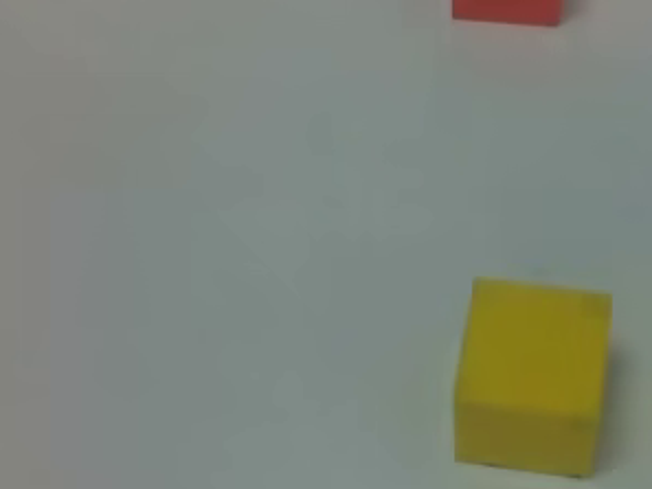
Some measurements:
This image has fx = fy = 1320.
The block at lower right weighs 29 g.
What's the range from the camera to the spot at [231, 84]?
about 48.9 centimeters
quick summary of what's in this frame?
A yellow block sits at the lower right of a plain pale grey surface, with part of a red block cut off by the top edge.
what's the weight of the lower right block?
29 g
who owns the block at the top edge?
Can't tell from the photo
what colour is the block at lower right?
Yellow
